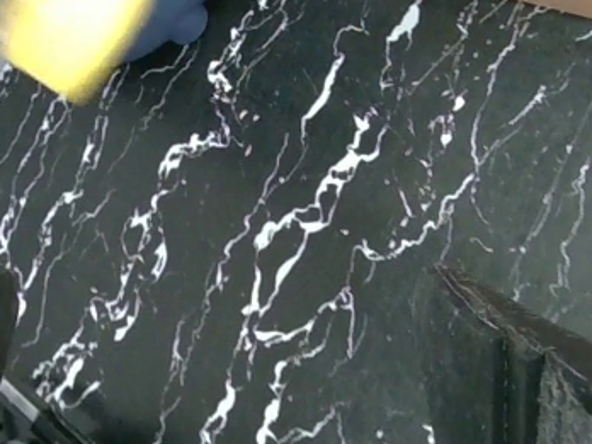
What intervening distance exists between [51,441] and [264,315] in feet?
0.659

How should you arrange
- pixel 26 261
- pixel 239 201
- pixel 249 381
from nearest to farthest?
1. pixel 249 381
2. pixel 239 201
3. pixel 26 261

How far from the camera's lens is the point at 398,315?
0.425m

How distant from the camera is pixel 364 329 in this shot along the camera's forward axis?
1.421 feet

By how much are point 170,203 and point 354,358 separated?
183 millimetres

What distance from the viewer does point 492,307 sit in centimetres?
11.8

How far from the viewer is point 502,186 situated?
0.412m

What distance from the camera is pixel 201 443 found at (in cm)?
47.1

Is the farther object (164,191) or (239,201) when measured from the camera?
(164,191)

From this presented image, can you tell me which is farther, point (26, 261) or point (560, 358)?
point (26, 261)

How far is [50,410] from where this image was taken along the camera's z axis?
1.788 ft

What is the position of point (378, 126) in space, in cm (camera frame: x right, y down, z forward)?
(5.0, -5.9, 45.9)

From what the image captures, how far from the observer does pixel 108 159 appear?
0.574 metres

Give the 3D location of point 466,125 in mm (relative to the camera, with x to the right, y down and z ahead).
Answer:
(98, -56, 431)

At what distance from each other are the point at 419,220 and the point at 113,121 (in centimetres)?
27.5

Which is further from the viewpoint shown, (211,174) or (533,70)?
(211,174)

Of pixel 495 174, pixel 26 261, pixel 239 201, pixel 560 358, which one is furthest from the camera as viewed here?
pixel 26 261

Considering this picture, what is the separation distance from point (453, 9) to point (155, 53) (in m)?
0.241

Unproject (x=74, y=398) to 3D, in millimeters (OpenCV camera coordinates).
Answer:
(-163, 129, 534)

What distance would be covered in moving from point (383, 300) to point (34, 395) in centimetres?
29.3

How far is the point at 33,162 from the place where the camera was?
0.620 metres

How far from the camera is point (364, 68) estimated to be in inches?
18.64

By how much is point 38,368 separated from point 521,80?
0.402 metres
